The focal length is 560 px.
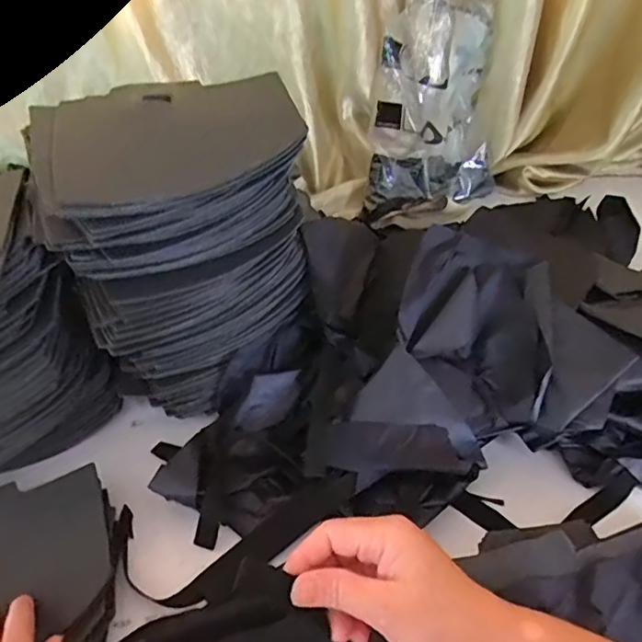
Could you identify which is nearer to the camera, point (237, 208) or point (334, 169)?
point (237, 208)

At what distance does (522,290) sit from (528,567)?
26.7 cm

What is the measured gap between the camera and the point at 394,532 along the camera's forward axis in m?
0.33

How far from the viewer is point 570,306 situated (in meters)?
0.58

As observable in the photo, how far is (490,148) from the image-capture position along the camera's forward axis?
3.240 feet

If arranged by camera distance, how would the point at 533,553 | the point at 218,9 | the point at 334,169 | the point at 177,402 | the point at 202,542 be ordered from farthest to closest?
1. the point at 334,169
2. the point at 218,9
3. the point at 177,402
4. the point at 202,542
5. the point at 533,553

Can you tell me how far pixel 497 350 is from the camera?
0.57 m

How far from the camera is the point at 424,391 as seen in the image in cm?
54.4

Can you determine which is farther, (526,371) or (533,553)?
(526,371)

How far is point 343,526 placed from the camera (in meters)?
0.34

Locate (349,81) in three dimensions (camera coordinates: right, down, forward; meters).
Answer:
(0.046, -0.377, 0.884)

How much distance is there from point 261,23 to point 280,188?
43.7 cm

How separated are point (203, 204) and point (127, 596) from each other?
34.7 cm

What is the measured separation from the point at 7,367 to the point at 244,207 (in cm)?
26.7

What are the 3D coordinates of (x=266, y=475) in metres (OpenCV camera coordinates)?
(-0.056, 0.157, 0.572)

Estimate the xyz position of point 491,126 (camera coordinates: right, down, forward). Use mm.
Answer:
(291, -332, 958)

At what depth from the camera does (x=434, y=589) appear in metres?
0.31

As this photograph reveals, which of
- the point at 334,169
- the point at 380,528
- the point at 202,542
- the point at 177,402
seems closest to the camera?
the point at 380,528

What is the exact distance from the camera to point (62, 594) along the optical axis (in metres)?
0.46

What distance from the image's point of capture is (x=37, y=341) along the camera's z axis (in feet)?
1.74

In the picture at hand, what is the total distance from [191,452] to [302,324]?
0.18m

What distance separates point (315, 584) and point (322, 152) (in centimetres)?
80.2

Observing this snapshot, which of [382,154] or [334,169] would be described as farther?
[334,169]
